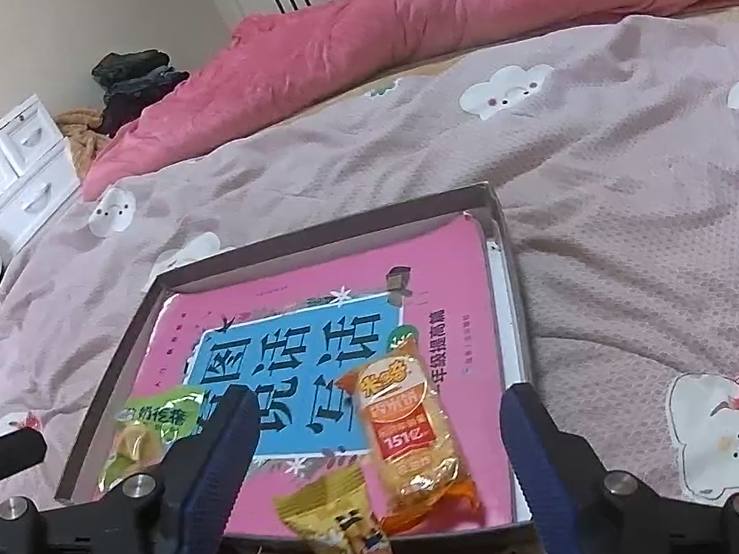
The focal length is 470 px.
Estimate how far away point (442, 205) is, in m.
0.32
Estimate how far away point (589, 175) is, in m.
0.29
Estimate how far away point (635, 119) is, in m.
0.31
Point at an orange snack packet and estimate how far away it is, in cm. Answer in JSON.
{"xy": [415, 450], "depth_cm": 19.1}
